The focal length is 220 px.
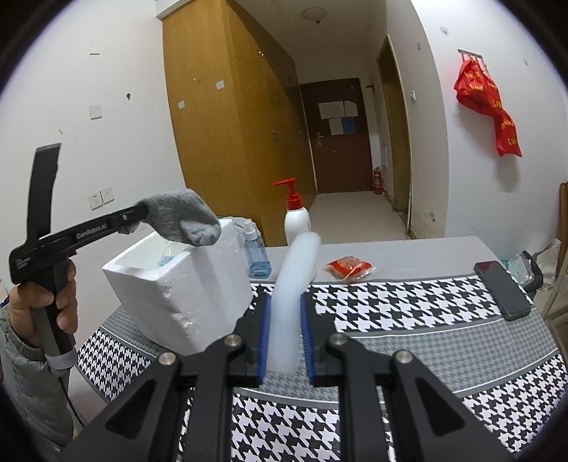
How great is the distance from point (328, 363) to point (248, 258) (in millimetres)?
405

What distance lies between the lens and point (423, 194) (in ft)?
4.865

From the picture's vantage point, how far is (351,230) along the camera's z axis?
93.65 inches

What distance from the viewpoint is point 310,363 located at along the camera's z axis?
0.067 meters

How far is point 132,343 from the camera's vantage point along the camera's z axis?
32.0cm

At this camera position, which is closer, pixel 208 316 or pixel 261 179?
pixel 208 316

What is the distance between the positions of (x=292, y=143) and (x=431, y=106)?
1.812 m

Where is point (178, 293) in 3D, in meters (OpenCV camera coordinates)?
(-0.125, 0.061, 0.231)

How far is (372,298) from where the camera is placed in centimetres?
34.7

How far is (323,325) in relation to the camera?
85 mm

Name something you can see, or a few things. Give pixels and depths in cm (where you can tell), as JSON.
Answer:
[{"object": "table", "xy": [408, 341], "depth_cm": 24.8}, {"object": "blue bottle", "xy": [256, 249], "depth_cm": 45.3}, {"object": "red packet", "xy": [350, 266], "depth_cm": 40.8}, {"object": "phone", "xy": [502, 290]}, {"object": "grey towel", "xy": [181, 217], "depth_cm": 24.1}, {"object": "upright white foam tube", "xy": [295, 281], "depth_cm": 13.3}]

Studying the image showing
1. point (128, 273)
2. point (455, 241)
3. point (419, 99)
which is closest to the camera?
point (128, 273)

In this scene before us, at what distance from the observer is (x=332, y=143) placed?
345.9cm

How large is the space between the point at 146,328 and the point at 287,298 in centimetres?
31.2

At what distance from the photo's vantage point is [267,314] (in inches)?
3.93

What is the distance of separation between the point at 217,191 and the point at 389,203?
2.523 m

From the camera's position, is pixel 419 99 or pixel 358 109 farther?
pixel 358 109

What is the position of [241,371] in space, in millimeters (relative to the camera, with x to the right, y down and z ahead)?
(-15, 43, 63)
